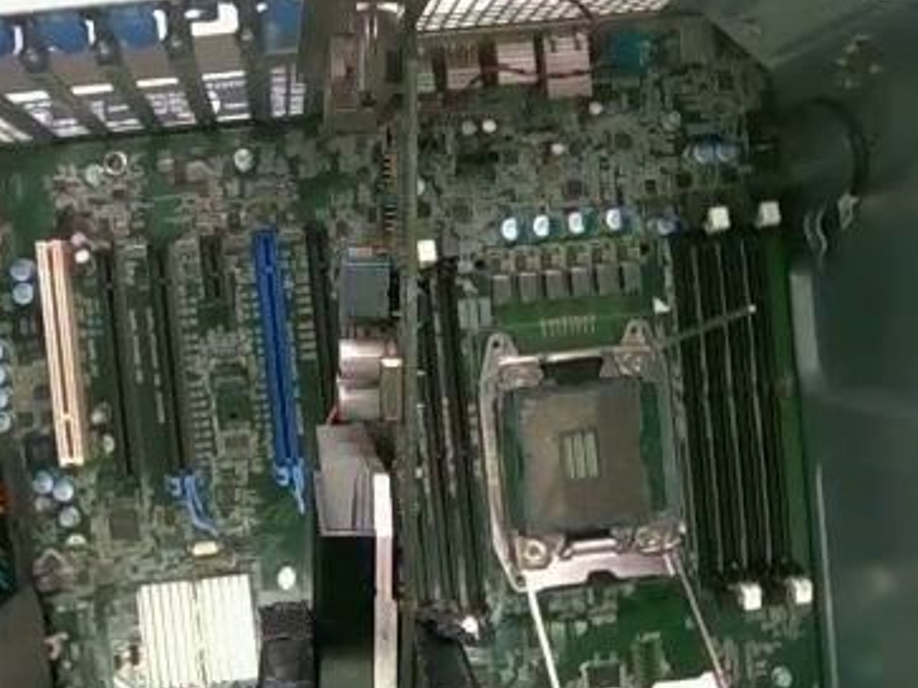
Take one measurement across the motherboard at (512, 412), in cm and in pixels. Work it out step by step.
Actual size ~ 31.1 cm
Opposite edges: (13, 464), (792, 383)
Size in pixels = sqrt((792 - 13)**2 + (464 - 383)**2) = 783 px
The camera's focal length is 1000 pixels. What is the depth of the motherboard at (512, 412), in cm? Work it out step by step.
Distance = focal length * actual size / size in pixels = 1000 * 31.1 / 783 = 39.7 cm
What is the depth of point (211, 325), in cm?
39.2
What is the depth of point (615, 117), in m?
0.395
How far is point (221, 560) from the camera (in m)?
0.392
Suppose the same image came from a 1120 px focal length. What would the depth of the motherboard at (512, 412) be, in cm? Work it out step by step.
Distance = focal length * actual size / size in pixels = 1120 * 31.1 / 783 = 44.5 cm
